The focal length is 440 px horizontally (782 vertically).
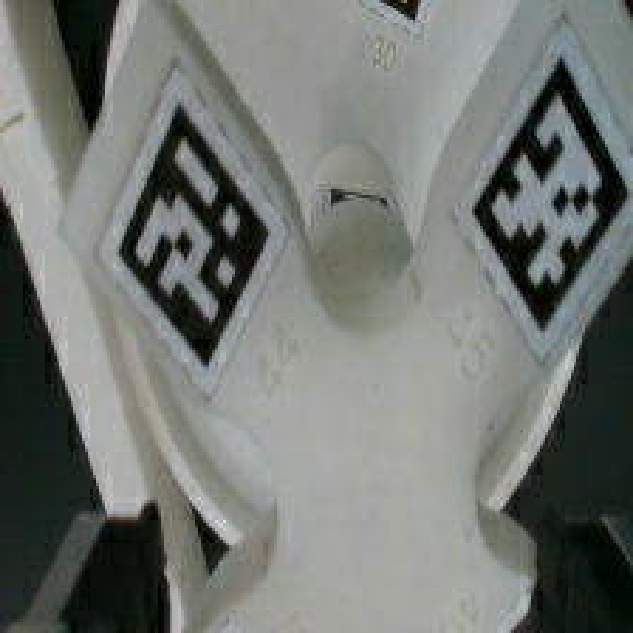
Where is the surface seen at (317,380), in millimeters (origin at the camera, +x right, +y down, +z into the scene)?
(-1, 7, 86)

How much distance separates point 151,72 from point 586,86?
7.3 centimetres

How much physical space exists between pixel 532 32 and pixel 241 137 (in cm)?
4.9

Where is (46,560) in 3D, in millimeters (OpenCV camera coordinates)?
(-146, 75, 238)

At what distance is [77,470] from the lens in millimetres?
226

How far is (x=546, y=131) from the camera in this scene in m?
0.076

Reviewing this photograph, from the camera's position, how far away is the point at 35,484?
22.8cm

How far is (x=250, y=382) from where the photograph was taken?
8.6cm

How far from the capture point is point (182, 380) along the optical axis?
3.41 inches

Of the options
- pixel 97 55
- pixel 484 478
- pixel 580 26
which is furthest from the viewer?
pixel 484 478

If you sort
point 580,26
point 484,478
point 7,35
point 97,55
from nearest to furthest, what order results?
1. point 580,26
2. point 7,35
3. point 97,55
4. point 484,478

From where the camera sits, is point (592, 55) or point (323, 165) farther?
point (323, 165)

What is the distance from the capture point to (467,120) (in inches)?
3.06

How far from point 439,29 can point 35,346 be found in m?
0.199

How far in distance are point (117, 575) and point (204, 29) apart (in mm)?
140

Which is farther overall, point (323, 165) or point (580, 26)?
point (323, 165)

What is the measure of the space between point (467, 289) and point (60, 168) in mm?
161

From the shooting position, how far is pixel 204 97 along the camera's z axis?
0.077 meters

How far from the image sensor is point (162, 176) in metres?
0.079

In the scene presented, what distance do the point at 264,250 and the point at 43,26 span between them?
0.496 feet

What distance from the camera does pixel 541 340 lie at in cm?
8.3

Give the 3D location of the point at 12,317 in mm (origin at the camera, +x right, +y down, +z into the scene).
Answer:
(-144, 2, 209)

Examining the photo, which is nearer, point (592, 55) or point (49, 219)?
point (592, 55)
